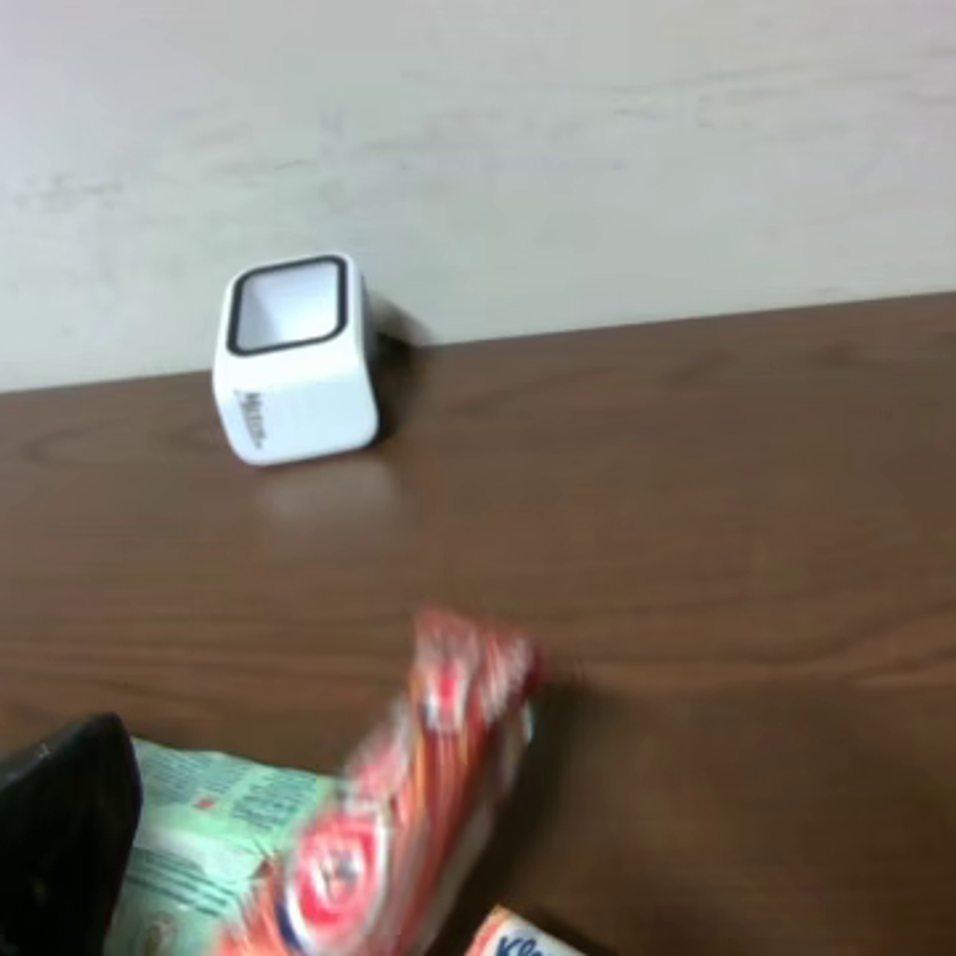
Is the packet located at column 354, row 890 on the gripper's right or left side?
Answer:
Left.
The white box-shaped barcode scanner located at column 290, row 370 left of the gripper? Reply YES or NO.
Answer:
YES.
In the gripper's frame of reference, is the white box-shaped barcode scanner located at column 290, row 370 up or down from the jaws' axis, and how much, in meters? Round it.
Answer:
0.07 m down.
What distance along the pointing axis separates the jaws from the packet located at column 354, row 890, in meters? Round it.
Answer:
0.09 m.
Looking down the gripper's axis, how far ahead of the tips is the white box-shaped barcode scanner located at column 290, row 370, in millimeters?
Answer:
381 mm.
